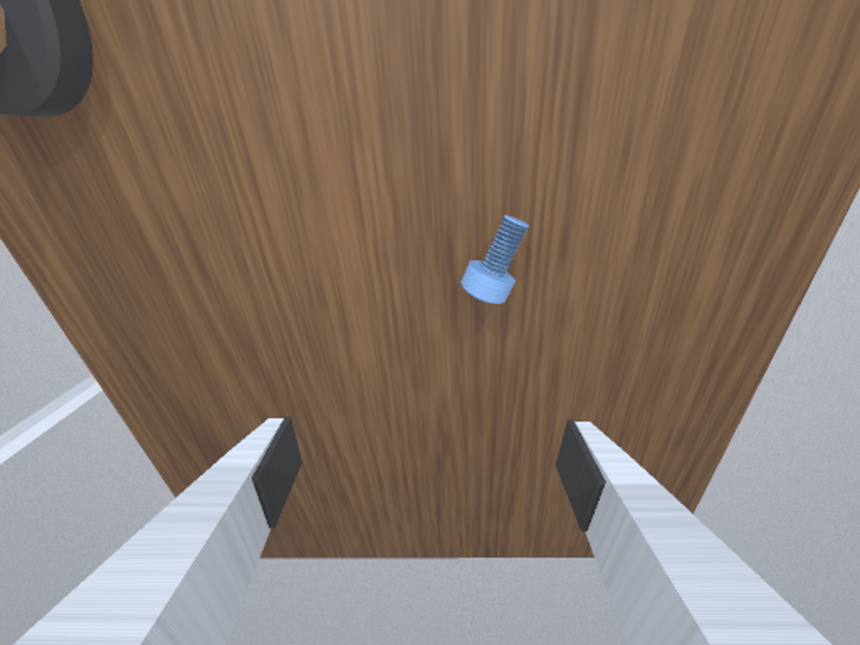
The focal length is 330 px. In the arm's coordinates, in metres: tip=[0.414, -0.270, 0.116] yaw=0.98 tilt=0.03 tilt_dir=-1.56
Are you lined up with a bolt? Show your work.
Bolt: at (492, 271)
Going straight down, the gripper lands at: (436, 262)
Offset right in the image: about 0.034 m
Offset up in the image: about 0.002 m
Image right, in the arm's axes = (cos(yaw), sin(yaw)) = (cos(0.98), sin(0.98)) = (0.557, 0.830)
Image up, in the arm's axes = (-sin(yaw), cos(yaw)) = (-0.830, 0.557)
Move = offset right * image right + offset up * image up = 0.034 * (0.557, 0.830) + 0.002 * (-0.830, 0.557) = (0.017, 0.029) m
Target = tip + move = (0.414, -0.270) + (0.017, 0.029) = (0.431, -0.241) m
Distance to move = sqrt(0.017^2 + 0.029^2) = 0.034 m
Lined up (within 0.02 m)? 0.034 >= 0.02, so no
